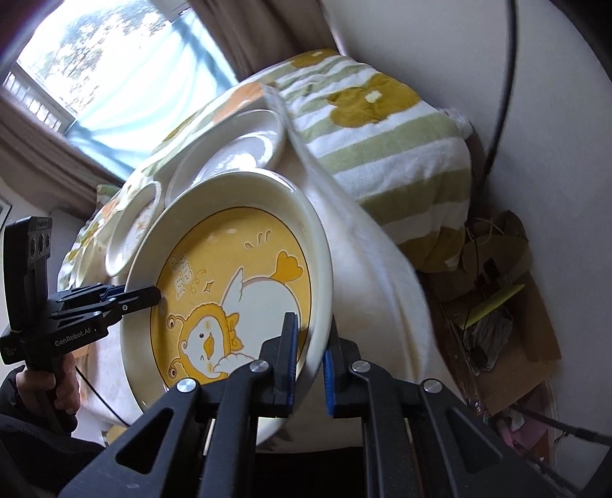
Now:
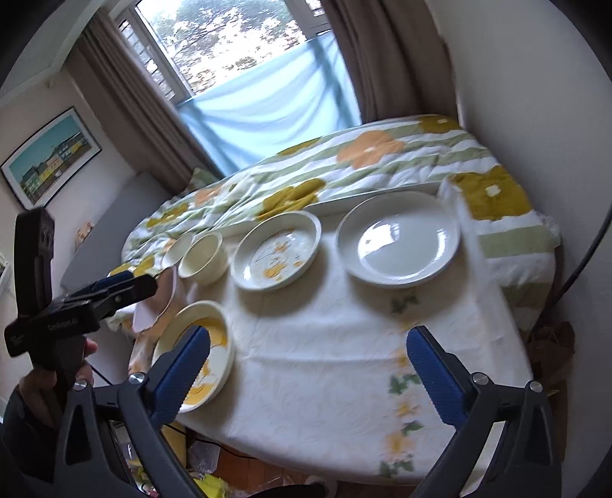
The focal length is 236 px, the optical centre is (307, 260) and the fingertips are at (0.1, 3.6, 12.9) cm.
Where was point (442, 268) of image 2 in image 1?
[267, 166]
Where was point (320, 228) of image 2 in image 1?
[160, 189]
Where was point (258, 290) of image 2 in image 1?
[118, 272]
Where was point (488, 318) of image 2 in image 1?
[329, 205]
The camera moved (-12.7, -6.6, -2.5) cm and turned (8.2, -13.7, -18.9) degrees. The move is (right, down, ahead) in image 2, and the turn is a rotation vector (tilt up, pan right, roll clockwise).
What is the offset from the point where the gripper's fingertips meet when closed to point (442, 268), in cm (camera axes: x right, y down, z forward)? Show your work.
Match in image 1: (267, 166)
Lens distortion: too large to triangulate
Depth ≈ 25.8 cm
Right of the camera ≈ 16.8 cm
Down from the camera ≈ 1.0 cm
From the fingertips = (right, down, depth) − fingertips = (16.8, 1.0, 25.8) − (0.1, 3.6, 12.9) = (16.7, -2.6, 12.9) cm
Between the fingers? no
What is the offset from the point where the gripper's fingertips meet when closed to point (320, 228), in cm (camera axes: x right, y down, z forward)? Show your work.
Match in image 1: (160, 189)
Lens distortion: too large to triangulate
Depth ≈ 38.2 cm
Right of the camera = (x − centre x) × depth / focal length = (320 − 307) × 38.2 / 236 = 2.1 cm
Down from the camera = (y − centre y) × depth / focal length = (228 − 260) × 38.2 / 236 = -5.2 cm
From the fingertips = (right, down, depth) − fingertips = (2.1, -5.2, 38.2) − (0.1, 3.6, 12.9) = (2.0, -8.8, 25.3) cm
Between the fingers? no
